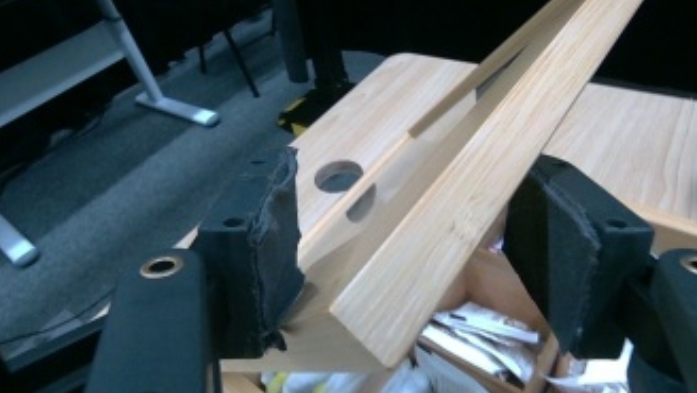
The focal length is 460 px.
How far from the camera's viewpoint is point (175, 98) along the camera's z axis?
6.907ft

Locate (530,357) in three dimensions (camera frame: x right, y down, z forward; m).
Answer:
(0.097, 0.086, 0.239)

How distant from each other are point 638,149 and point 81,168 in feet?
6.324

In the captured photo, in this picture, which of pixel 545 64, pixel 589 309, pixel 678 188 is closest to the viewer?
pixel 589 309

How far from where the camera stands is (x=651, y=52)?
19.86 inches

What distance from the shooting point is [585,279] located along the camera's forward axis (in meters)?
0.075

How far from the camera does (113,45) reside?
1902 mm

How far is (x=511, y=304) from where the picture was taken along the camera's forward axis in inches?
11.07

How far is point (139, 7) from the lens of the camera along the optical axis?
2083 mm

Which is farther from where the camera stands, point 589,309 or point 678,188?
point 678,188

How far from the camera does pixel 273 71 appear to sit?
6.983 ft

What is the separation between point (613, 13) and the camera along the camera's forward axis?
0.109 meters

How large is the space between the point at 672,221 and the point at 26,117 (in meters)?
2.254

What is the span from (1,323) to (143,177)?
0.618 m

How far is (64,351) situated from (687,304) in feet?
0.283

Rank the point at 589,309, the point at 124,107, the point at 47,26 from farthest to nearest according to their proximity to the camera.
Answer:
the point at 124,107, the point at 47,26, the point at 589,309

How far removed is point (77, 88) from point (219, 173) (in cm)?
91.1

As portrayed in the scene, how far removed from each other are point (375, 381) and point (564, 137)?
1.083 feet

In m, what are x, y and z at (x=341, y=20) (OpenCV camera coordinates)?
(-0.022, -0.567, 1.488)

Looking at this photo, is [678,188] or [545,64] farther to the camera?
[678,188]

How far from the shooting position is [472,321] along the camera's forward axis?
257 millimetres

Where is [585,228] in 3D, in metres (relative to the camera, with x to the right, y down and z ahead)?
(0.040, 0.005, 0.075)

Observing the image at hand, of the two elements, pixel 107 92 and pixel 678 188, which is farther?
pixel 107 92
